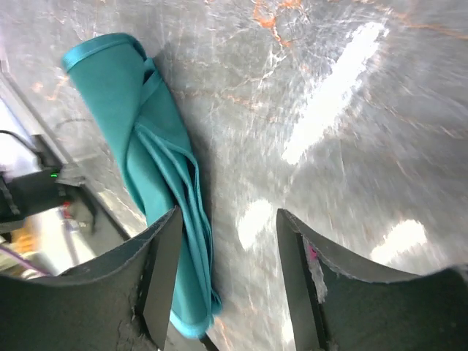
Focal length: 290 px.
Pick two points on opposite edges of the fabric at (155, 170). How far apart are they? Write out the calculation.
Actual size ~ 25.4 cm
Edge pixels: (99, 36), (215, 313)
Size in the image = sqrt((215 - 99)**2 + (313 - 36)**2) = 300 px
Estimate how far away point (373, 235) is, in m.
0.16
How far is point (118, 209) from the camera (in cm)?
37.0
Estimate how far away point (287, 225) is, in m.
0.12
